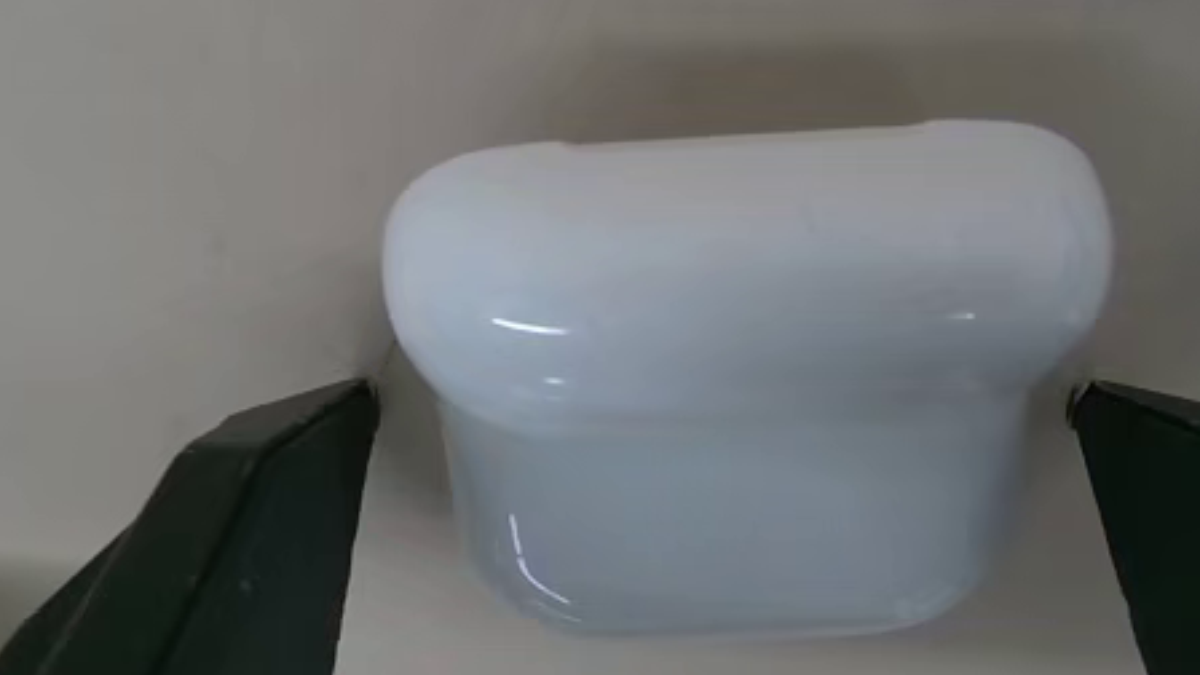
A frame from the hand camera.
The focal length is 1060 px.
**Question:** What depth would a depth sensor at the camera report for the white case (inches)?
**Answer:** 2.8 inches.

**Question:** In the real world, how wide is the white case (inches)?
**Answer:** 1.7 inches.

